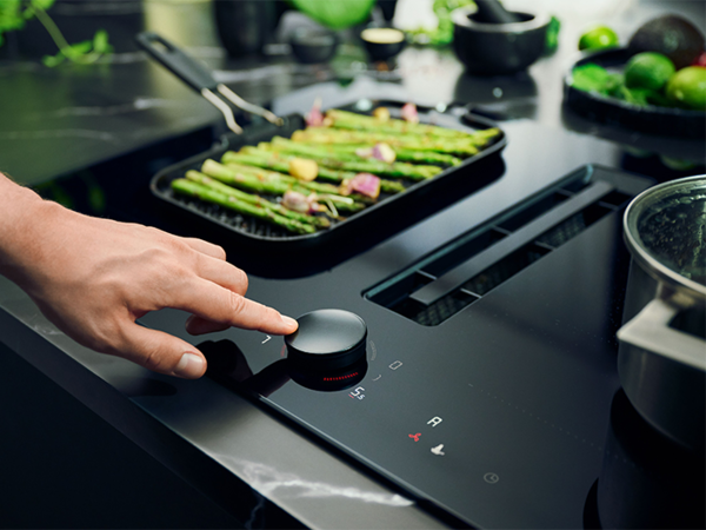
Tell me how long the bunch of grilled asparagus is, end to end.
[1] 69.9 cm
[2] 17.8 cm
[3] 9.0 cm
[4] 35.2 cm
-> [4] 35.2 cm
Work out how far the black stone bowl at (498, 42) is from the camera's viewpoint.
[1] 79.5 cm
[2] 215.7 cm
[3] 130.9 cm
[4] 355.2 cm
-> [3] 130.9 cm
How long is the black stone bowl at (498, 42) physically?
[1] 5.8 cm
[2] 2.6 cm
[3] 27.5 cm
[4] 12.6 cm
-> [4] 12.6 cm
